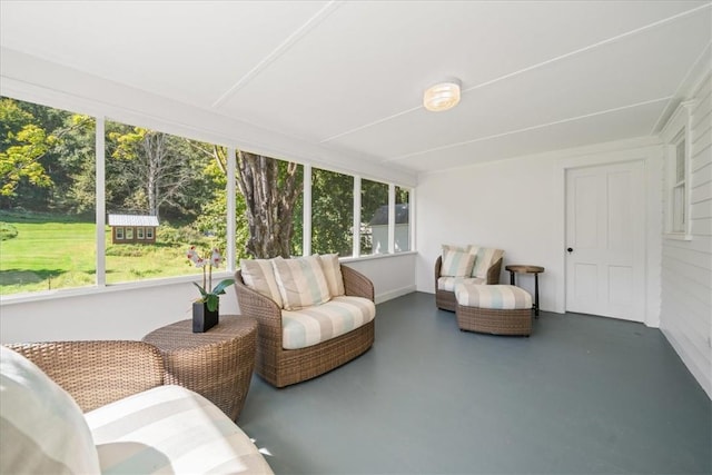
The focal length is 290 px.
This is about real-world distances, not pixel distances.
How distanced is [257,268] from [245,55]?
1.64 m

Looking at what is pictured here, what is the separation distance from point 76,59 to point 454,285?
14.1 ft

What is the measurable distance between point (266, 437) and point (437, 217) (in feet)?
14.5

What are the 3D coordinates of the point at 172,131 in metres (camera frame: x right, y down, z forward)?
(-1.63, -0.94, 2.55)

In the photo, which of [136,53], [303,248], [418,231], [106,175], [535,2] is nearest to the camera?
[535,2]

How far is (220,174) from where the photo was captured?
115 inches

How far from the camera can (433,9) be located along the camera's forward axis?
4.82 ft

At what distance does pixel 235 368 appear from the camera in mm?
1710

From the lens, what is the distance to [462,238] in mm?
4953

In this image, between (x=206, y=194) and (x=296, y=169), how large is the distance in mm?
1476

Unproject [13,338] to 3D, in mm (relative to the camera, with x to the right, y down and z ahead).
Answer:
(-2199, 651, 1844)

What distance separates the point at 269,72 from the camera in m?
2.07

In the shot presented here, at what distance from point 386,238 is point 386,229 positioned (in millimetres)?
163

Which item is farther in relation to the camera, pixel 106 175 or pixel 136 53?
pixel 106 175

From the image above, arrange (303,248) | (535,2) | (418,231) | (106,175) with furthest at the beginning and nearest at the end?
1. (418,231)
2. (303,248)
3. (106,175)
4. (535,2)

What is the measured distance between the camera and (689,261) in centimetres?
247

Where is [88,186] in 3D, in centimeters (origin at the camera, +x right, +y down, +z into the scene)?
(-202, -39, 216)

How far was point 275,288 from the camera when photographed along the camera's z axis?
2602mm

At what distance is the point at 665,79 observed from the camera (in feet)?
7.10

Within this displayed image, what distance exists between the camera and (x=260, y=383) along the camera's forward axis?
2.25m

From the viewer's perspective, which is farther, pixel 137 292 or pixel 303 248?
pixel 303 248

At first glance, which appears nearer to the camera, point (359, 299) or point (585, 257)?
point (359, 299)

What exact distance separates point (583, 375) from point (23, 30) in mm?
4449
